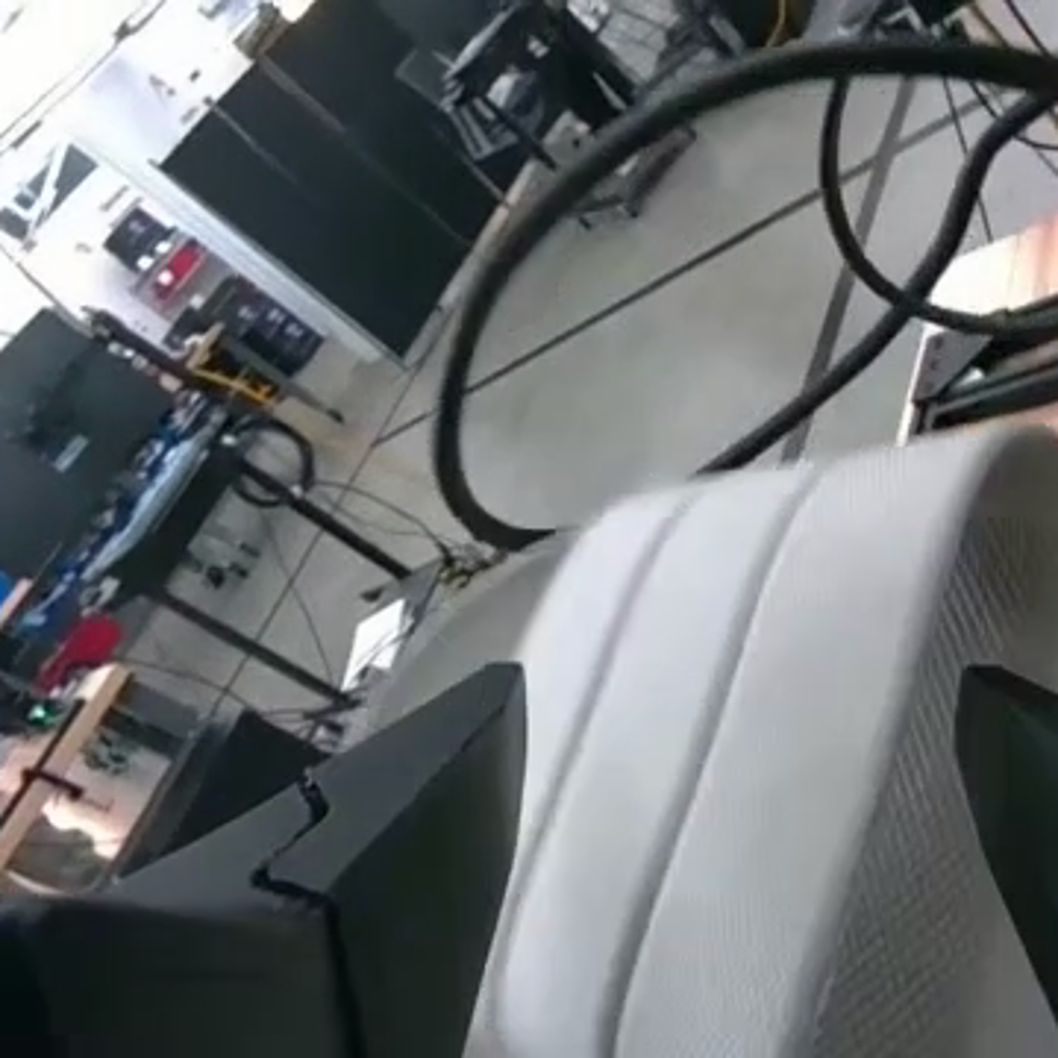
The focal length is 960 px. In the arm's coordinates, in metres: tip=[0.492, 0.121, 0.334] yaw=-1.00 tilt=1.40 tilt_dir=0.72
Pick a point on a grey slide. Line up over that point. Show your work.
Grey slide: pixel (797, 736)
Going straight down, the gripper lands at: (780, 734)
Error right in the image ≈ 0.002 m
Error up in the image ≈ -0.001 m
Image right, in the arm's axes = (cos(yaw), sin(yaw)) = (cos(-1.00), sin(-1.00)) = (0.540, -0.841)
Image up, in the arm's axes = (-sin(yaw), cos(yaw)) = (0.841, 0.540)
Move = error right * image right + error up * image up = 0.002 * (0.540, -0.841) + (-0.001) * (0.841, 0.540) = (0.000, -0.002) m
Goal = tip + move = (0.492, 0.121) + (0.000, -0.002) = (0.492, 0.119) m
Length of the move = sqrt(0.000^2 + (-0.002)^2) = 0.002 m
Already lined up (within 0.02 m)? 0.002 < 0.02, so yes
